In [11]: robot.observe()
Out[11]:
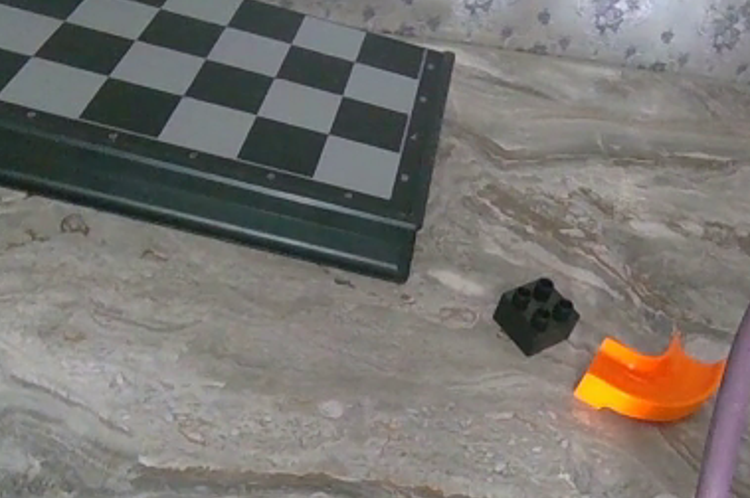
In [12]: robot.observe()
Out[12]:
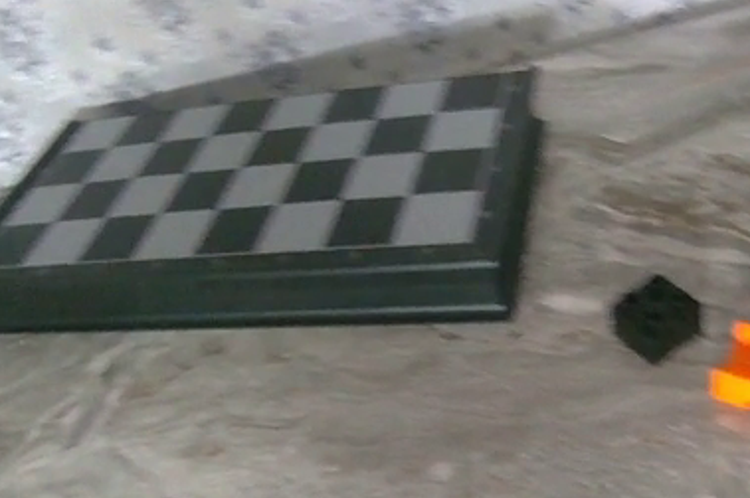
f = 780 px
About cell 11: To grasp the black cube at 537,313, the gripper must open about 3.8 centimeters.
